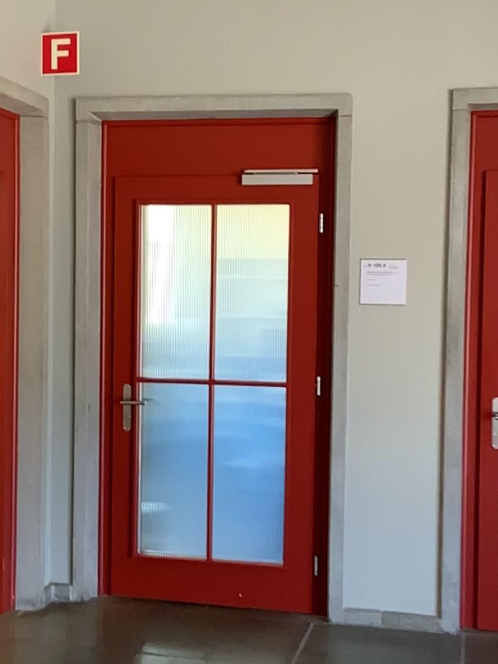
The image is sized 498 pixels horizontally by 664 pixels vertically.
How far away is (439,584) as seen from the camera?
4972mm

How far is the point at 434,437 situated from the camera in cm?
497

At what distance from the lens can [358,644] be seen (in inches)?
187

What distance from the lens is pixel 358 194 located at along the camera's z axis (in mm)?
4997

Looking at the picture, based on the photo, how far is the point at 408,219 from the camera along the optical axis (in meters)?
4.96
